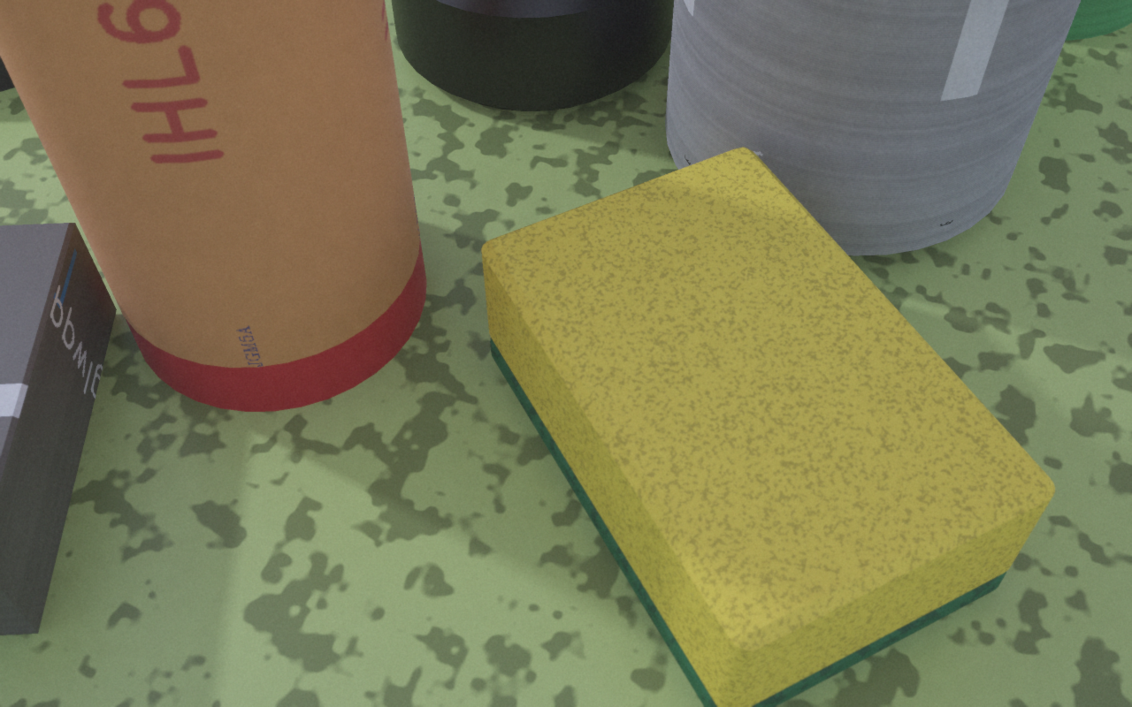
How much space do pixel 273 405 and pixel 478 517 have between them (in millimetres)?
50

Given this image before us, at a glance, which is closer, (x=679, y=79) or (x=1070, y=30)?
(x=679, y=79)

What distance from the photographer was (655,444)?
19.4cm

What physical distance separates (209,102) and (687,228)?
0.091 metres

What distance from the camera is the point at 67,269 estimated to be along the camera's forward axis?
0.231 metres

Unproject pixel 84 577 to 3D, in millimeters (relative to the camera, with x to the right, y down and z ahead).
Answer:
(-89, 41, 218)

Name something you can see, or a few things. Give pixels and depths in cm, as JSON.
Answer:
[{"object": "sponge", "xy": [753, 428], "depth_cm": 19.5}]

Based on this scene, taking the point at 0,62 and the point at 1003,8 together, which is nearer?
the point at 1003,8

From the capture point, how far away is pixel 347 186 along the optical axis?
20.7 cm

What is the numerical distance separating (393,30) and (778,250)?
5.83 inches

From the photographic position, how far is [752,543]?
0.597 ft

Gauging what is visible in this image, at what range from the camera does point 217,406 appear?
24.1cm

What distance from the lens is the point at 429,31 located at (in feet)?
0.935

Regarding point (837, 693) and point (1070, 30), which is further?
point (1070, 30)

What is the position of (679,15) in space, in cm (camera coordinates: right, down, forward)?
(2.4, -7.2, 25.0)

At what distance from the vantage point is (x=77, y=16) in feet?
0.544

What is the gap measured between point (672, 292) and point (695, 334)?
0.034 ft

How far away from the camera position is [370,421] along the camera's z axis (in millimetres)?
239
